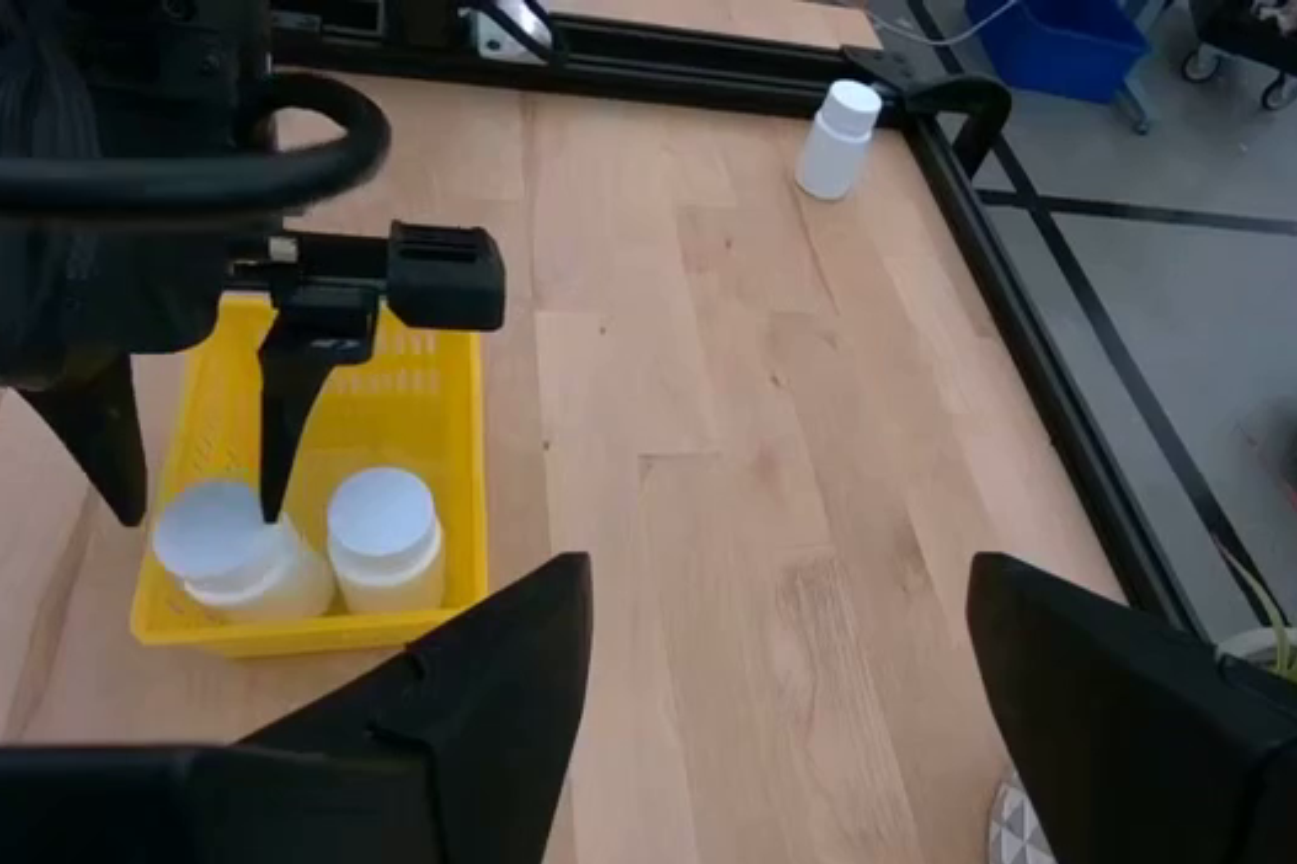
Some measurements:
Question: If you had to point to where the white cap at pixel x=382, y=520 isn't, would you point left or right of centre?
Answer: right

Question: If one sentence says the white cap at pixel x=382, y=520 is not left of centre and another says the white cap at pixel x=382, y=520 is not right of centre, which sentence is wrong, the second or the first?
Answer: the first

